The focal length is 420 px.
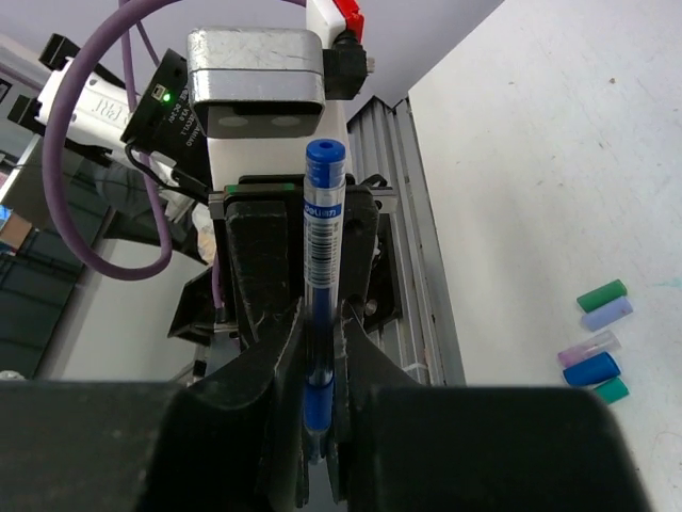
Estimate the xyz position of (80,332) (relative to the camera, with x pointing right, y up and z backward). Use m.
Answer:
(-1.578, -0.423, -2.499)

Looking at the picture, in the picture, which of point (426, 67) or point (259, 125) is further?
point (426, 67)

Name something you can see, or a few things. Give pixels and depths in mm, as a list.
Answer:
- blue pen (321, 235): 107 mm

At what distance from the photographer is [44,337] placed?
240.2cm

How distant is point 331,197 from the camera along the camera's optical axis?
10.1 cm

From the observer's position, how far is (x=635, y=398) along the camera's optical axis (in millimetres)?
263

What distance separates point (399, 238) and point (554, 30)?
0.931ft

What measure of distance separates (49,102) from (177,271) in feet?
8.826

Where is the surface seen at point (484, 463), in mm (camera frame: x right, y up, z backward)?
(11, -15, -31)

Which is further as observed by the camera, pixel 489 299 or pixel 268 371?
pixel 489 299

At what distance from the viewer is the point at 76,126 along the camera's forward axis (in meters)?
0.353

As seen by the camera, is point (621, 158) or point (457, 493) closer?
point (457, 493)

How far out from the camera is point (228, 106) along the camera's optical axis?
0.128 m

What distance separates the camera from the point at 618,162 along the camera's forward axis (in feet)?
1.096

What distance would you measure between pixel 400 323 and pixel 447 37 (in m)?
0.451

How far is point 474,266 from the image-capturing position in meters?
0.407

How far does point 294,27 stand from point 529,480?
2.242ft

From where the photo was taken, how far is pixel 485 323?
37.1 cm
